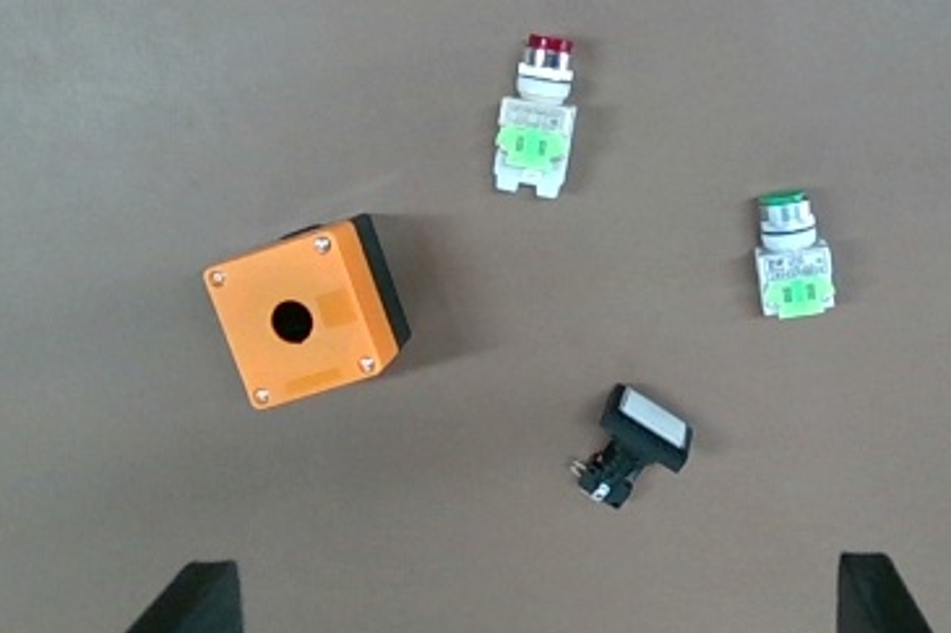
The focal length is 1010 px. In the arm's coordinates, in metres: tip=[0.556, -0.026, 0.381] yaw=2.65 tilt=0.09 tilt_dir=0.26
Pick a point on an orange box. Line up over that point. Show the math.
Orange box: pixel (303, 313)
Going straight down, the gripper lands at: (637, 207)
Offset right in the image ≈ -0.167 m
Offset up in the image ≈ -0.044 m
Image right, in the arm's axes = (cos(yaw), sin(yaw)) = (cos(2.65), sin(2.65)) = (-0.882, 0.472)
Image up, in the arm's axes = (-sin(yaw), cos(yaw)) = (-0.472, -0.882)
Move = offset right · image right + offset up · image up = -0.167 · (-0.882, 0.472) + (-0.044) · (-0.472, -0.882) = (0.168, -0.040) m
Target = tip + move = (0.556, -0.026) + (0.168, -0.040) = (0.724, -0.066) m
Length of the move = √(0.168² + (-0.040)²) = 0.173 m
Lined up before the move (within 0.02 m)? 0.173 ≥ 0.02, so no
